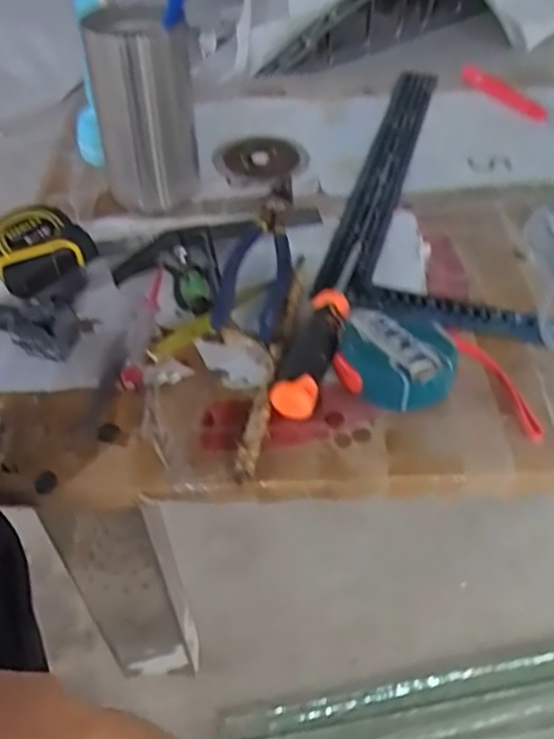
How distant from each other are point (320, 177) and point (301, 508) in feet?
1.294

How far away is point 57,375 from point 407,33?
191.0 centimetres

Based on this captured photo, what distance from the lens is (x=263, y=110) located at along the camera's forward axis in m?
0.773

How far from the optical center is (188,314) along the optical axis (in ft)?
1.693

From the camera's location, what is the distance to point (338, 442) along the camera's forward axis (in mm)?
447

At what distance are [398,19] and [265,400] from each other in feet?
5.977

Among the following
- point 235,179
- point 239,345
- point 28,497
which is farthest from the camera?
point 235,179

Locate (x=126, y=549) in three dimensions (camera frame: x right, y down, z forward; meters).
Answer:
(-0.177, 0.210, 0.802)

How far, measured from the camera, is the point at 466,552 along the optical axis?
83.6cm

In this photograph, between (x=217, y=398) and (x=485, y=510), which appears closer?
(x=217, y=398)

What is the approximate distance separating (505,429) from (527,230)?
7.18 inches

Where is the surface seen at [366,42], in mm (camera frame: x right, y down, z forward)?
(239, -877, 1756)

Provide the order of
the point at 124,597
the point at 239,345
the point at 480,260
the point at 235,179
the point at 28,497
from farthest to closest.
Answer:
the point at 124,597
the point at 235,179
the point at 480,260
the point at 239,345
the point at 28,497

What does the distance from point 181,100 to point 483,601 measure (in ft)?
2.161

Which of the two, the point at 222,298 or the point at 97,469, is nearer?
the point at 97,469

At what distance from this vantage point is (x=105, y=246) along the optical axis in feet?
1.879

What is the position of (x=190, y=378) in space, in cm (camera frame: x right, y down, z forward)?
(-6.2, 0.7, 48.3)

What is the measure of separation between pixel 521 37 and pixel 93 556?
1758 millimetres

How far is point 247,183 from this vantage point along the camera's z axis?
0.648 meters

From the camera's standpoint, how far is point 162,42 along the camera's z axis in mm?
512

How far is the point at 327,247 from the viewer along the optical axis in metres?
0.577

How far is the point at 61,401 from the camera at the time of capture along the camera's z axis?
462 millimetres

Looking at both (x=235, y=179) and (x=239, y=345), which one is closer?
(x=239, y=345)
